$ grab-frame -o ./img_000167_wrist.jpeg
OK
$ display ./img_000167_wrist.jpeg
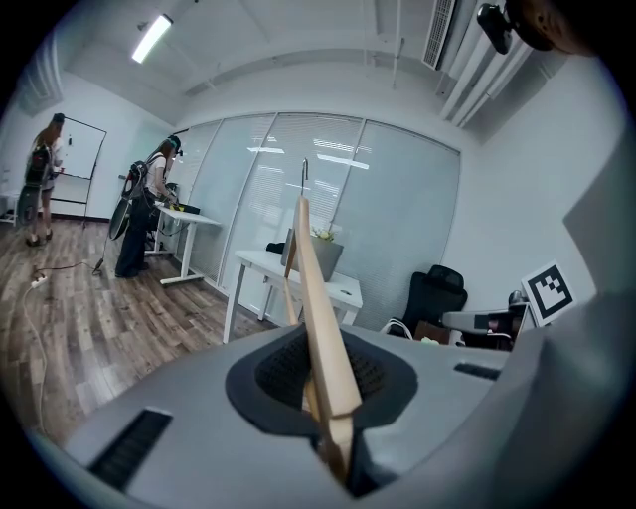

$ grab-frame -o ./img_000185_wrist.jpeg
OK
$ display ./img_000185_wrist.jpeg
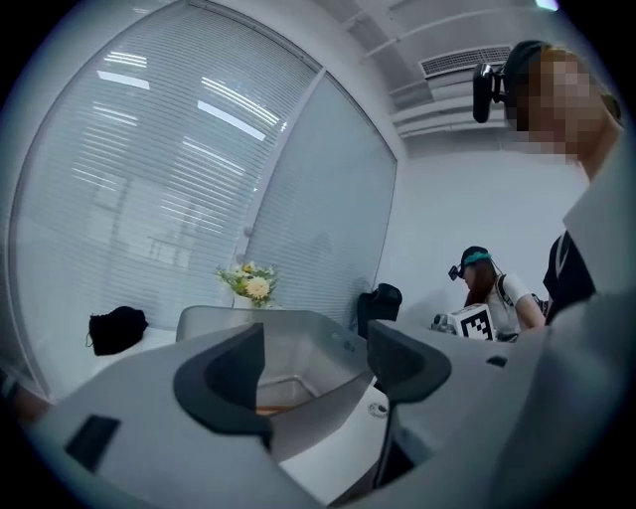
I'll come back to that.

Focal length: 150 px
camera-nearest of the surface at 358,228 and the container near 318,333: The container near 318,333.
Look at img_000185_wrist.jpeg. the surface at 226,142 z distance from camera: 1.4 ft.
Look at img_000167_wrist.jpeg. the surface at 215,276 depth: 5.6 ft.
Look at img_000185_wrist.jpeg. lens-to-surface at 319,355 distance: 1.3 ft.
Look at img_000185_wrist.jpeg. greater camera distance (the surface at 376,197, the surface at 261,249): The surface at 376,197.
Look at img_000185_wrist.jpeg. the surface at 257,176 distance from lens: 1.8 ft.
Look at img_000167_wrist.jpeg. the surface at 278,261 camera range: 3.3 ft.
